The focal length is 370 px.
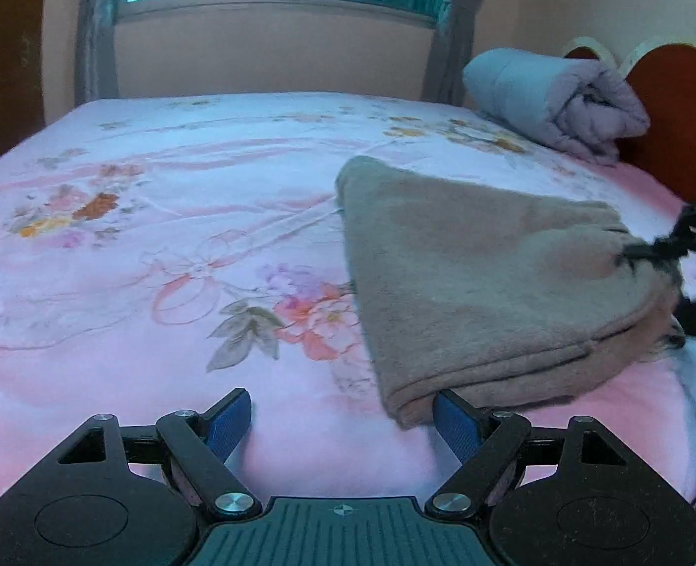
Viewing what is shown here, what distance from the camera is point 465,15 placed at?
144.0cm

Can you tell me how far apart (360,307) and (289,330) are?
41mm

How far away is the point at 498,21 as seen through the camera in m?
1.535

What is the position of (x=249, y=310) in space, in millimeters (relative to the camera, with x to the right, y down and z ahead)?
(-55, 15, 202)

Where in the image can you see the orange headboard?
(680, 111)

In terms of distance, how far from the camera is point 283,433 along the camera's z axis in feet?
0.467

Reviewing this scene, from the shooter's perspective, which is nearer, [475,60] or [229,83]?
[475,60]

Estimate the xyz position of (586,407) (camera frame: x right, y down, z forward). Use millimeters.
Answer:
(126, 63, 159)

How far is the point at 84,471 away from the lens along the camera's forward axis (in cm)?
5.8

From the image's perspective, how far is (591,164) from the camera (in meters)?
0.956

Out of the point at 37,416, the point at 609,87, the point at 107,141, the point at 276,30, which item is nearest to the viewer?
the point at 37,416

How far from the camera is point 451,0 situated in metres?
1.383

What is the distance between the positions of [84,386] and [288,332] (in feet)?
0.365

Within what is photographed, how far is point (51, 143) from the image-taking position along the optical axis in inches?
20.83

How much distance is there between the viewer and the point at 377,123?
730mm

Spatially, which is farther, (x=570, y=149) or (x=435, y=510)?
(x=570, y=149)

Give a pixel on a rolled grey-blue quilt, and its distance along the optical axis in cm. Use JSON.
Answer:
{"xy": [556, 96], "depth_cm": 81.6}

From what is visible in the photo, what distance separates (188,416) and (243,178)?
330mm

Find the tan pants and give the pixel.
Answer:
(483,281)

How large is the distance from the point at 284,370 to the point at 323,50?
1.763m

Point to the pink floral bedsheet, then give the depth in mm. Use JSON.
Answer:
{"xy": [145, 240], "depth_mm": 250}
